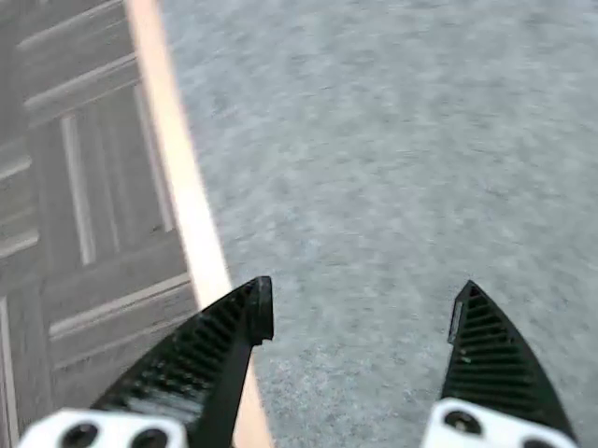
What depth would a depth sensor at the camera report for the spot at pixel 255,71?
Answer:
about 295 mm
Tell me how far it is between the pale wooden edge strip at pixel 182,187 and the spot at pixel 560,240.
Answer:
about 226 mm
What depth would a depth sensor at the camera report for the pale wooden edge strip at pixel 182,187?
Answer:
about 287 mm
